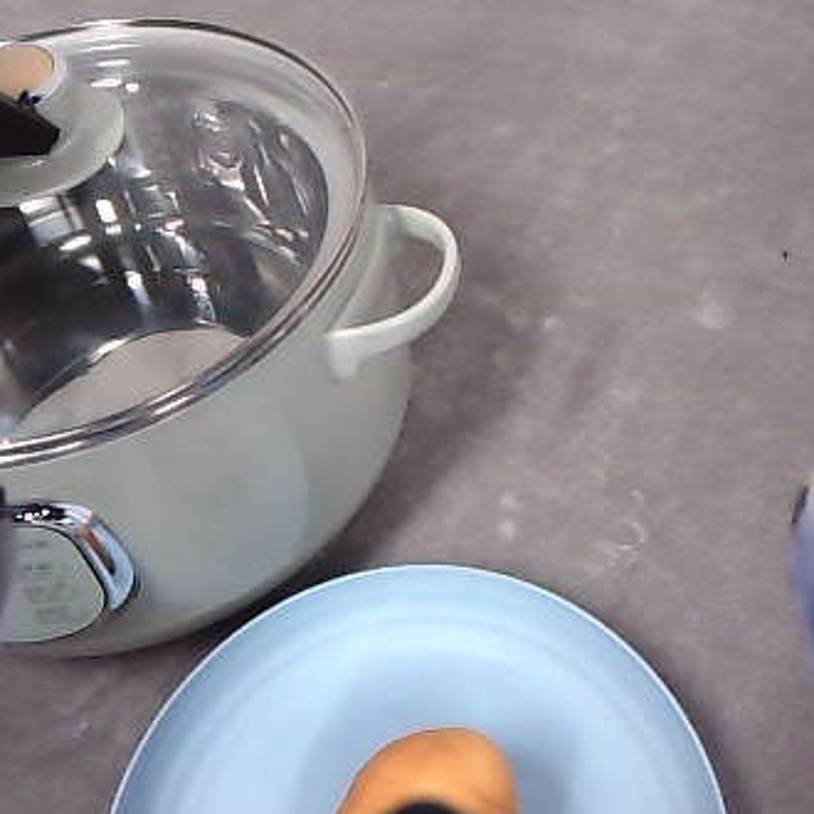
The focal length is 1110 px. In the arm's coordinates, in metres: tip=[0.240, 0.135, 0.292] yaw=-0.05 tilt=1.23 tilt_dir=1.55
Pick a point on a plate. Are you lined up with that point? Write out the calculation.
Plate: at (585, 753)
Spot straight below the gripper: below the picture
Gap right in the picture ≈ 0.044 m
Gap up in the picture ≈ 0.104 m
Picture right, in the arm's axes = (cos(yaw), sin(yaw)) = (cos(-0.05), sin(-0.05)) = (0.999, -0.050)
Picture up, in the arm's axes = (-sin(yaw), cos(yaw)) = (0.050, 0.999)
Move = gap right × picture right + gap up × picture up = 0.044 × (0.999, -0.050) + 0.104 × (0.050, 0.999) = (0.049, 0.102) m
Target = tip + move = (0.240, 0.135) + (0.049, 0.102) = (0.289, 0.237) m
Length of the move = √(0.049² + 0.102²) = 0.113 m
Lined up (within 0.02 m)? 0.113 ≥ 0.02, so no
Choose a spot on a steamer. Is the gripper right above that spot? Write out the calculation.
Steamer: at (292, 430)
Spot straight below the gripper: below the picture
Gap right in the picture ≈ -0.052 m
Gap up in the picture ≈ 0.178 m
Picture right, in the arm's axes = (cos(yaw), sin(yaw)) = (cos(-0.05), sin(-0.05)) = (0.999, -0.050)
Picture up, in the arm's axes = (-sin(yaw), cos(yaw)) = (0.050, 0.999)
Move = gap right × picture right + gap up × picture up = -0.052 × (0.999, -0.050) + 0.178 × (0.050, 0.999) = (-0.043, 0.180) m
Target = tip + move = (0.240, 0.135) + (-0.043, 0.180) = (0.197, 0.315) m
Length of the move = √((-0.043)² + 0.180²) = 0.185 m
Lined up (within 0.02 m)? 0.185 ≥ 0.02, so no
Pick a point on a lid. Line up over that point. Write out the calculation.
Lid: at (168, 242)
Spot straight below the gripper: below the picture
Gap right in the picture ≈ -0.124 m
Gap up in the picture ≈ 0.322 m
Picture right, in the arm's axes = (cos(yaw), sin(yaw)) = (cos(-0.05), sin(-0.05)) = (0.999, -0.050)
Picture up, in the arm's axes = (-sin(yaw), cos(yaw)) = (0.050, 0.999)
Move = gap right × picture right + gap up × picture up = -0.124 × (0.999, -0.050) + 0.322 × (0.050, 0.999) = (-0.108, 0.328) m
Target = tip + move = (0.240, 0.135) + (-0.108, 0.328) = (0.132, 0.463) m
Length of the move = √((-0.108)² + 0.328²) = 0.345 m
Lined up already (within 0.02 m)? 0.345 ≥ 0.02, so no
